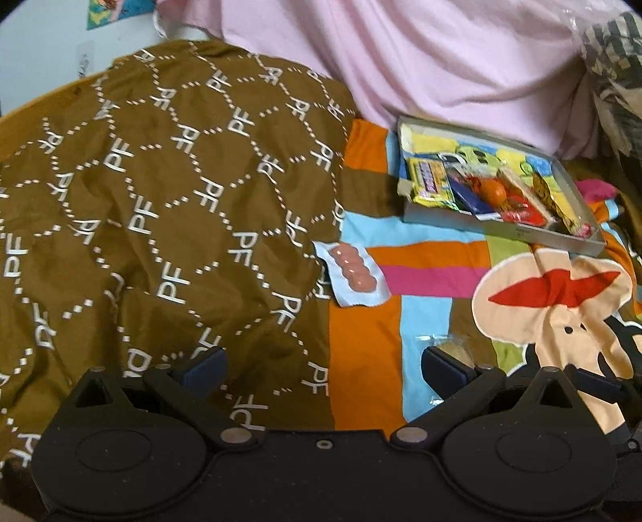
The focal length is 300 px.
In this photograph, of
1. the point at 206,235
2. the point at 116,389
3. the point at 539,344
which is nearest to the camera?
the point at 116,389

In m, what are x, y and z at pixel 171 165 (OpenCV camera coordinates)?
(-0.152, -0.111, 0.258)

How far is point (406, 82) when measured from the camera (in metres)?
0.420

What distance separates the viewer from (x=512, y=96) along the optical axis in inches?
16.98

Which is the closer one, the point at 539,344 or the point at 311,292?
the point at 311,292

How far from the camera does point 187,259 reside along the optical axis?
0.247 meters

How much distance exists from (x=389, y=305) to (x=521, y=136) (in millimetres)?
475

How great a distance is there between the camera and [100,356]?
0.153 meters

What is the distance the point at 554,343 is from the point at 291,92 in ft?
1.516

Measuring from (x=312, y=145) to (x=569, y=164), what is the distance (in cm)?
54.5

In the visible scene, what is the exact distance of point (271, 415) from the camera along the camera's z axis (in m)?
0.196

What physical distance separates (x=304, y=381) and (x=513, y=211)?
0.344m

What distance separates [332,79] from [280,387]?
0.417 meters

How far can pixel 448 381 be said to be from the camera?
106 millimetres

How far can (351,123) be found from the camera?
0.406 metres

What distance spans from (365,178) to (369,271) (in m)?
0.153

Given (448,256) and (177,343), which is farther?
(448,256)

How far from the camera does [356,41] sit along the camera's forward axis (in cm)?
38.8

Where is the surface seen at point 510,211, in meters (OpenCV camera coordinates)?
(0.253, -0.089, 0.344)

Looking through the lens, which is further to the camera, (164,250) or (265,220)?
(265,220)

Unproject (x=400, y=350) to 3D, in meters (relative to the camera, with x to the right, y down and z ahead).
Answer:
(0.075, 0.072, 0.284)

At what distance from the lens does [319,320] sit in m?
0.284

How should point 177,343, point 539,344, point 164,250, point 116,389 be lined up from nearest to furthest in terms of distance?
1. point 116,389
2. point 177,343
3. point 164,250
4. point 539,344
